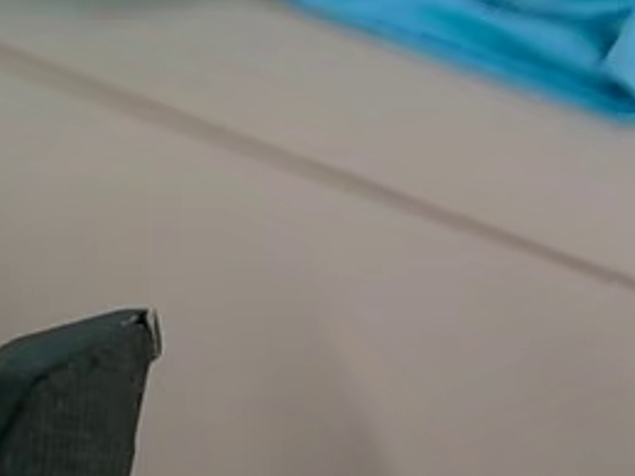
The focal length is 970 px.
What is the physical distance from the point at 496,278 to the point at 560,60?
18.7cm

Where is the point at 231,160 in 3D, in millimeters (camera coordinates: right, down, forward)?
(-27, -25, 328)

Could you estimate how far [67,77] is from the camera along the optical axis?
1.184 feet

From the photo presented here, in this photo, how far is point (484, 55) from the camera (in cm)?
43.8

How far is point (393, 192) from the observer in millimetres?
316

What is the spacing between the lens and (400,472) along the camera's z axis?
19.2cm

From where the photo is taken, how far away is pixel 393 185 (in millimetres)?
319

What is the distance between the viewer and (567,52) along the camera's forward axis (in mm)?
424

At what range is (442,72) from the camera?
435mm

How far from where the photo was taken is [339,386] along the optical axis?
0.215m

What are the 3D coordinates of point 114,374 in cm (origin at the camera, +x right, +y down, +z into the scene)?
(-1.9, 1.3, 9.2)

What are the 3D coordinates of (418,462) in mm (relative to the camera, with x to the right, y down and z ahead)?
(21, 46, 194)

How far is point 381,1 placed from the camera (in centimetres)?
46.4
